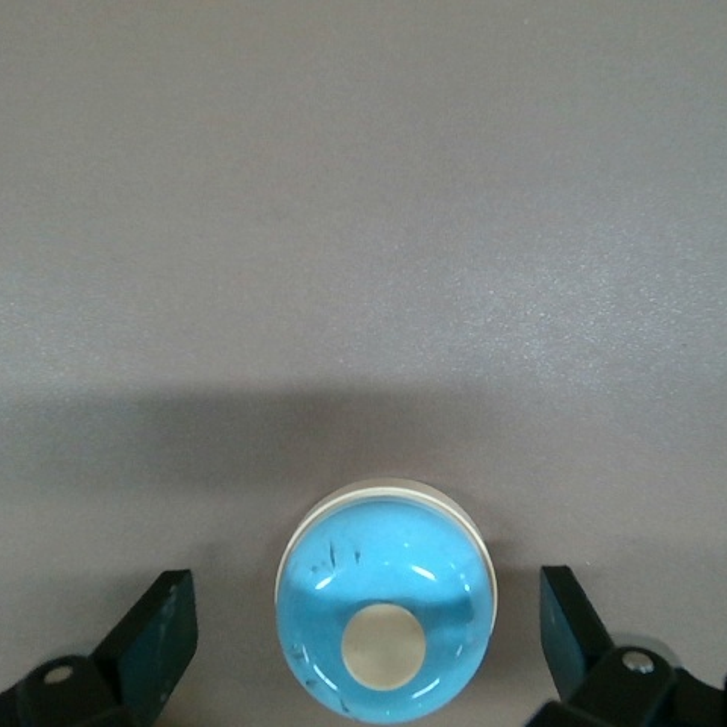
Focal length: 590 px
Query: Relative to my fingertips, how far to the side is the blue bell (metres)? Reply in plain English.
Result: The left-right offset of the blue bell with respect to the end effector is 0.005 meters right.
